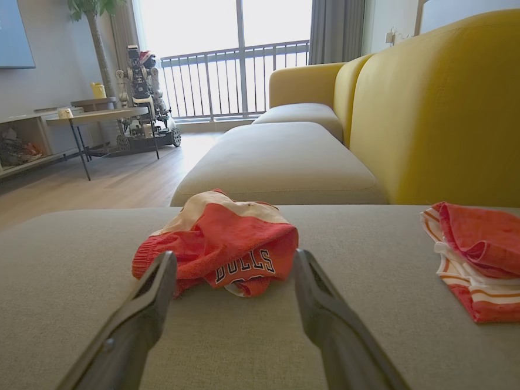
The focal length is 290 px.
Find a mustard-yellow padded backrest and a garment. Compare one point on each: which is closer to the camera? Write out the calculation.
Mustard-yellow padded backrest: pixel (480, 95), depth ≈ 52.4 cm
Garment: pixel (232, 241), depth ≈ 26.9 cm
Depths: 26.9 < 52.4
Closer: garment
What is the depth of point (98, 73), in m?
3.513
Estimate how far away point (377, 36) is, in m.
2.444
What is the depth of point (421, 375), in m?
0.215
